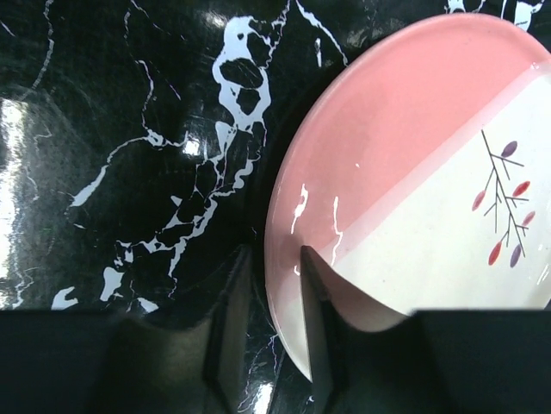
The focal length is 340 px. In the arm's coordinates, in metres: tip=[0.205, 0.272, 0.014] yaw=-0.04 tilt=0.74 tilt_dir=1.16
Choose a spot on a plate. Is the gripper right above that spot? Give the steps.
Plate: at (414, 178)
Spot straight below the gripper: (274, 254)
Error right in the image ≈ 0.074 m
Error up in the image ≈ 0.030 m
Image right, in the arm's axes = (cos(yaw), sin(yaw)) = (cos(-0.04), sin(-0.04)) = (0.999, -0.040)
Image up, in the arm's axes = (-sin(yaw), cos(yaw)) = (0.040, 0.999)
Move = error right · image right + error up · image up = 0.074 · (0.999, -0.040) + 0.030 · (0.040, 0.999) = (0.075, 0.027) m
New position = tip + move = (0.205, 0.272) + (0.075, 0.027) = (0.280, 0.299) m
Length of the move = √(0.075² + 0.027²) = 0.080 m
Lined up (within 0.02 m)? 0.080 ≥ 0.02, so no
